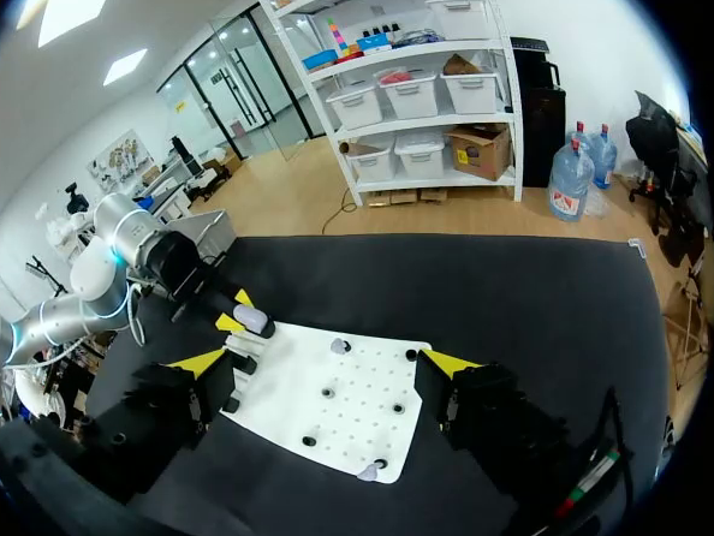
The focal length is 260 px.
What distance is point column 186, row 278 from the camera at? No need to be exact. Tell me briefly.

The estimated depth of point column 186, row 278 from the camera is 12 inches.

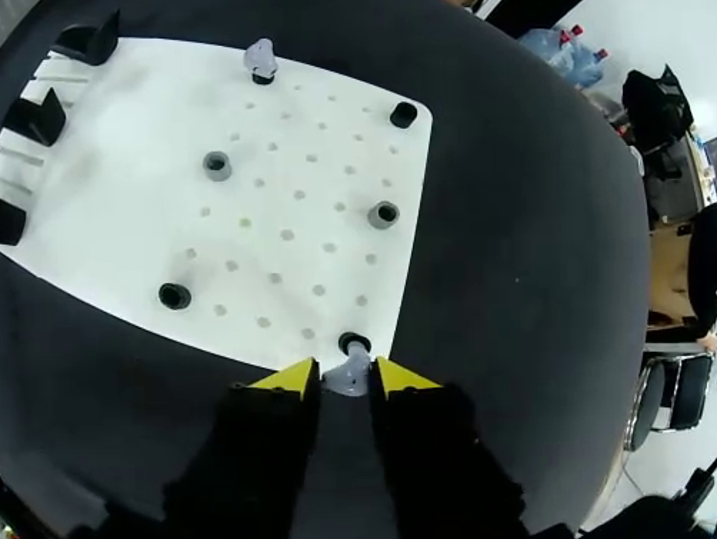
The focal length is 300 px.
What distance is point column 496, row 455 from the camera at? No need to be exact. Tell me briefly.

The estimated depth of point column 496, row 455 from the camera is 6 inches.

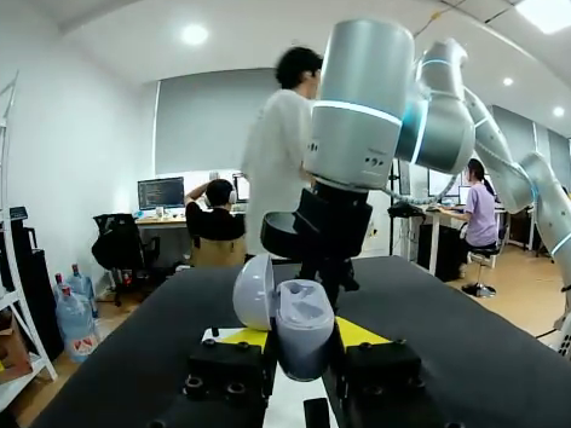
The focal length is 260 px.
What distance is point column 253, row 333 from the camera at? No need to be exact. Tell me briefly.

The estimated depth of point column 253, row 333 from the camera is 4 inches.

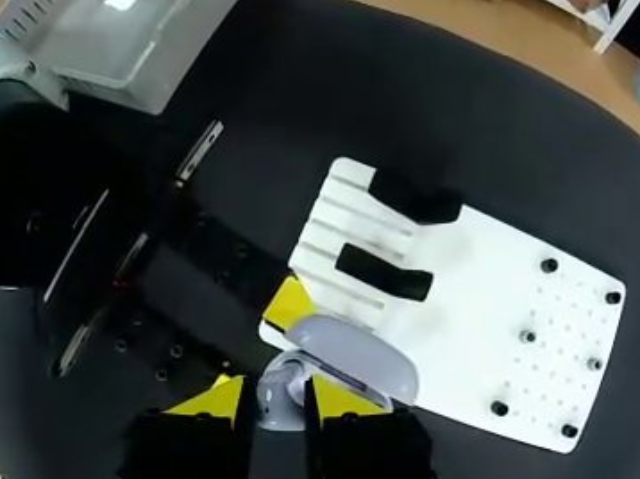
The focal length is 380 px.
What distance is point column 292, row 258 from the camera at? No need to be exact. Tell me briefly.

The estimated depth of point column 292, row 258 from the camera is 11 inches.

